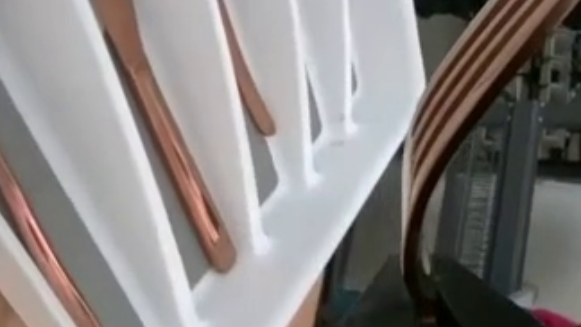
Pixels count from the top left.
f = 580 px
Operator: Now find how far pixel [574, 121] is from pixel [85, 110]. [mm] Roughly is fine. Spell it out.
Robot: One thousand seven hundred sixty-two millimetres.
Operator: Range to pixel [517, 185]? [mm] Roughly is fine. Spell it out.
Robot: One thousand four hundred sixty-seven millimetres.
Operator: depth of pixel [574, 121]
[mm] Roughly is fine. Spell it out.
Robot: One thousand six hundred ninety millimetres.
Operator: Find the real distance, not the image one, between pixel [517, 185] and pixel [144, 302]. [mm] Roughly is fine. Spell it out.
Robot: One thousand three hundred seventy-nine millimetres.
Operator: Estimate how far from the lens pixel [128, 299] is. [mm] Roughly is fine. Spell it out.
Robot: Two hundred forty-nine millimetres.
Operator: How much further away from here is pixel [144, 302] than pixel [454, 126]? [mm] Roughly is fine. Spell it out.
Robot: One hundred seventy-seven millimetres.
